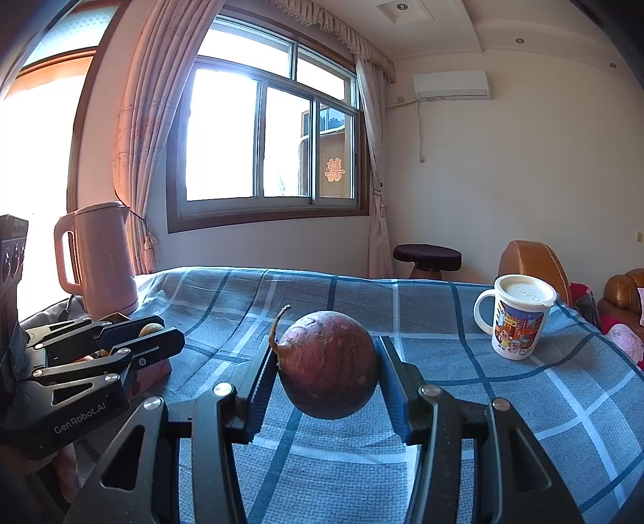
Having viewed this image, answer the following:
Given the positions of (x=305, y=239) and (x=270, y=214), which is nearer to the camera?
(x=270, y=214)

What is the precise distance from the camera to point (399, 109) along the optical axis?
2118mm

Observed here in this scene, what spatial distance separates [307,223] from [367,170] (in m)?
0.945

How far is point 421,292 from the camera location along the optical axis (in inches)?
14.96

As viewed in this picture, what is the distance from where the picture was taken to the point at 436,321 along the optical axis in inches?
13.71

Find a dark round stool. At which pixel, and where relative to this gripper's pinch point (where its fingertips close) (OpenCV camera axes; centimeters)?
(428, 258), offset (81.7, -18.7, 170.5)

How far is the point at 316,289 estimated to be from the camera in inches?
16.23

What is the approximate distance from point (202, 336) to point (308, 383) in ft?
0.998

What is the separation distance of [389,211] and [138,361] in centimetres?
263.4

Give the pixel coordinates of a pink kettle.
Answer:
(101, 260)

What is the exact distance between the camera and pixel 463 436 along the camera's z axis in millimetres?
61

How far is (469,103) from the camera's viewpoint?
5.371 ft

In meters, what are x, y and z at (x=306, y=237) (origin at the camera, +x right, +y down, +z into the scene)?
(-0.136, -0.293, 1.801)

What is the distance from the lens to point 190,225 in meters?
1.127

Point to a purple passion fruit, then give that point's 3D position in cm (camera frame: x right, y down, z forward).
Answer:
(328, 365), at (0.2, 3.3, 9.0)

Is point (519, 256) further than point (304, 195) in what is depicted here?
No

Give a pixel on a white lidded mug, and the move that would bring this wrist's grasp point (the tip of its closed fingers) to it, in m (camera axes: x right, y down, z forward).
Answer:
(517, 319), offset (0.242, 0.015, 0.109)

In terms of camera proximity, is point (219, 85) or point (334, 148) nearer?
point (219, 85)

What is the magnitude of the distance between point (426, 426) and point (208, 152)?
60.25 inches

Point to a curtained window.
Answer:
(266,133)

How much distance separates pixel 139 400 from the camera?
0.605ft

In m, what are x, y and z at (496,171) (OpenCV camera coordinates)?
(1.562, -0.962, 1.702)
